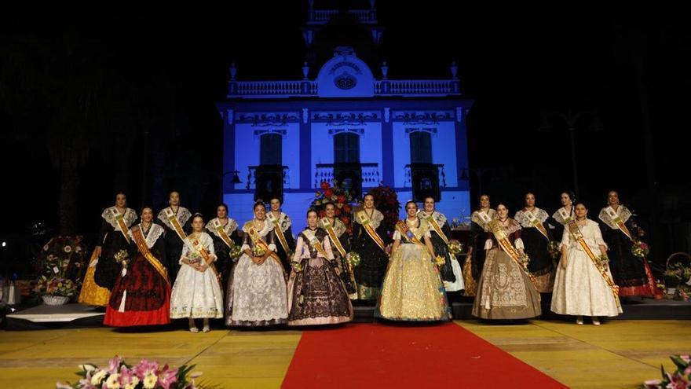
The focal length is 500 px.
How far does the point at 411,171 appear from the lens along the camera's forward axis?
82.2 feet

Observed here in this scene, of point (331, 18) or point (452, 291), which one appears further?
point (331, 18)

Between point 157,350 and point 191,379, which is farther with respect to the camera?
point 157,350

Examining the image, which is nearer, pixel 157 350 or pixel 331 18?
pixel 157 350

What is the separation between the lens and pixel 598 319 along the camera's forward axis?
723 centimetres

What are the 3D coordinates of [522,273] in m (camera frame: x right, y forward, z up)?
(2.55, 7.16, -1.13)

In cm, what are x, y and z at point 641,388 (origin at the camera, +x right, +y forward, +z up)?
(223, 375, -146)

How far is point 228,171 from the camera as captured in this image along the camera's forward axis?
24.2 m

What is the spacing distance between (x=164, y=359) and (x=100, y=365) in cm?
59

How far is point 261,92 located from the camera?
25.8 meters

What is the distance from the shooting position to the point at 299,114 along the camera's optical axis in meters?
25.6

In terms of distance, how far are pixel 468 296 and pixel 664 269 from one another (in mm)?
4947

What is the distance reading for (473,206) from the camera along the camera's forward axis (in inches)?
1050

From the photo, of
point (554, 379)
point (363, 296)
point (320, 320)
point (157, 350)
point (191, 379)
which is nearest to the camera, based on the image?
point (191, 379)

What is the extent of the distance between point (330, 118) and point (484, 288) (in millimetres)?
19359

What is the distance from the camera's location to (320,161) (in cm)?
2534

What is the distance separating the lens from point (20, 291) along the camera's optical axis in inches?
390

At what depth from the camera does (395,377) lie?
421cm

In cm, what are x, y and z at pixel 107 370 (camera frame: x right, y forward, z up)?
(-157, 329, -116)

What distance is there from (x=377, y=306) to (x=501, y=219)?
232cm

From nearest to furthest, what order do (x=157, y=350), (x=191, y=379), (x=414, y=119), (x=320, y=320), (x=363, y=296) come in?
(x=191, y=379), (x=157, y=350), (x=320, y=320), (x=363, y=296), (x=414, y=119)

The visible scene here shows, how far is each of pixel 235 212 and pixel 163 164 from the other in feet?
19.4

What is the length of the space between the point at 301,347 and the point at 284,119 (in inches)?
820
